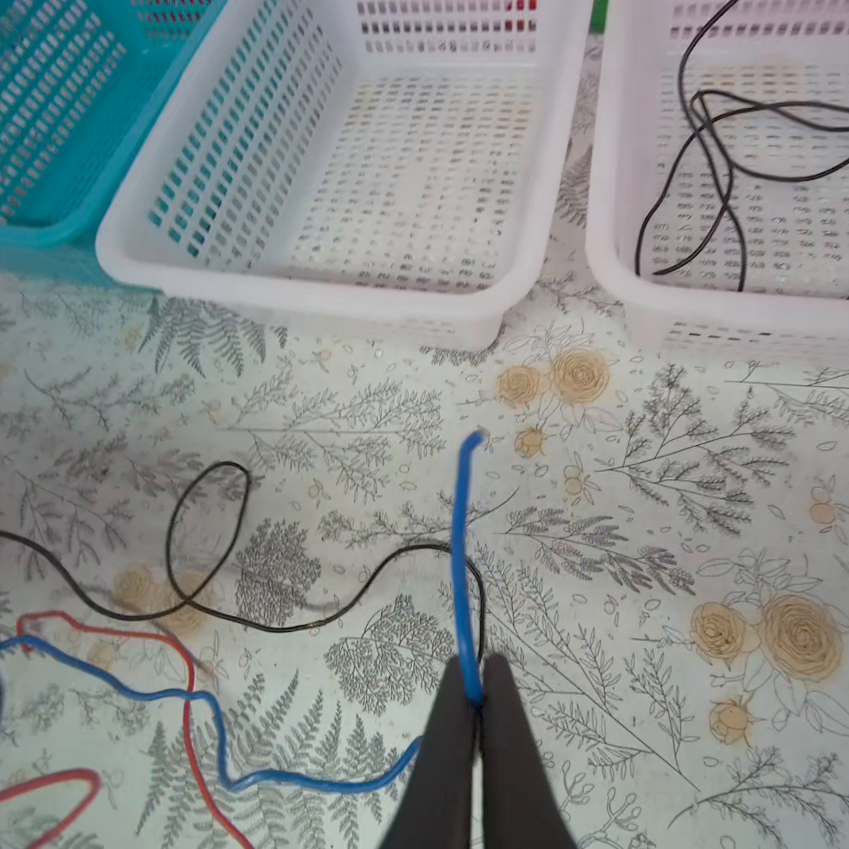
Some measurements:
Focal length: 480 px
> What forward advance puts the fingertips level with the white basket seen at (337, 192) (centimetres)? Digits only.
38.0
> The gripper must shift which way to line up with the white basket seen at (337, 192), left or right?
left
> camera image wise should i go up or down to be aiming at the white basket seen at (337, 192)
up
